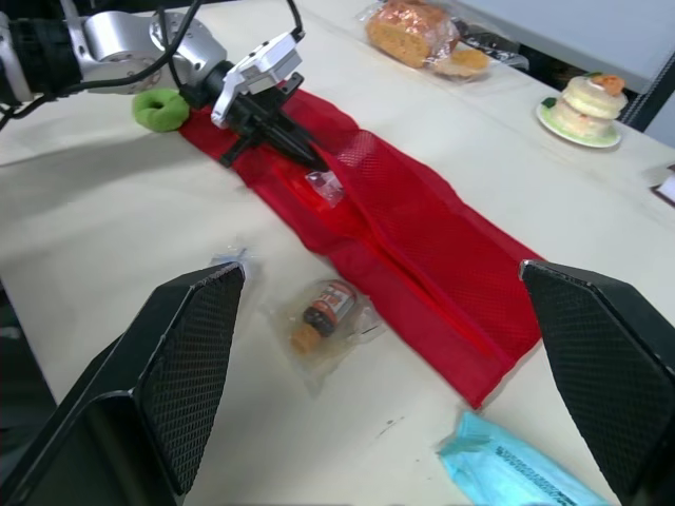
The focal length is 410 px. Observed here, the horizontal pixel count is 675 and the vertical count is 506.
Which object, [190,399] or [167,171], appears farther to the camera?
[167,171]

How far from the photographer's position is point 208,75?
382 millimetres

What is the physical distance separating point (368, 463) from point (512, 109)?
587 mm

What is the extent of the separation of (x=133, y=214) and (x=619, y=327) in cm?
39.5

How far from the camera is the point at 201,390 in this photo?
75 millimetres

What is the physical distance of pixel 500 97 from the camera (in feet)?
2.196

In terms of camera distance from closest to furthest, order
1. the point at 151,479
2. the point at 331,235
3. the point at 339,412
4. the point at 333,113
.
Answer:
the point at 151,479 → the point at 339,412 → the point at 331,235 → the point at 333,113

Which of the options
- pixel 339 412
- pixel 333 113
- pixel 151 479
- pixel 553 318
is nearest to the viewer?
pixel 151 479

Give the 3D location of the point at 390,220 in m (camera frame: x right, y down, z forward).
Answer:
(0.049, -0.032, 0.393)

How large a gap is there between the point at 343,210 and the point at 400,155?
11.5cm

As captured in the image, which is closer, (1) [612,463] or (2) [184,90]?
(1) [612,463]

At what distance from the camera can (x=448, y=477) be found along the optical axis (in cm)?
25.8

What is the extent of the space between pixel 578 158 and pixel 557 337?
591 mm

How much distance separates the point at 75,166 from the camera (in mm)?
415

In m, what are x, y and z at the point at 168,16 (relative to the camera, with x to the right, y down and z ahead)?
(-0.148, -0.206, 0.354)

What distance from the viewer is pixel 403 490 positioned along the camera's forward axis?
0.827 ft

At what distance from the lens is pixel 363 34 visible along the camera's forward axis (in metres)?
0.775

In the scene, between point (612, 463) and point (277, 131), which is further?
point (277, 131)

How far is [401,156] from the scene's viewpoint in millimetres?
461

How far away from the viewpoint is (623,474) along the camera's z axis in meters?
0.066

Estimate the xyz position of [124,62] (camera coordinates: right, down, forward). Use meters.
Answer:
(-0.181, -0.162, 0.347)

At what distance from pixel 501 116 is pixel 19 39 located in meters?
0.584

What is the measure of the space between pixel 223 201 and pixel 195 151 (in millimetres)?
90
